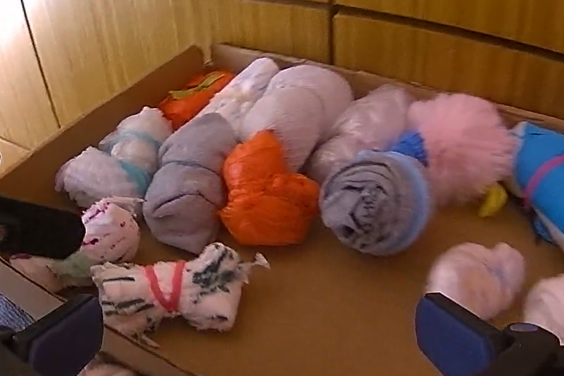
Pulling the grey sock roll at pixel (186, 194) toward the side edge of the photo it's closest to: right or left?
Left.
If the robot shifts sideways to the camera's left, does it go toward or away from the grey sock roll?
Toward.
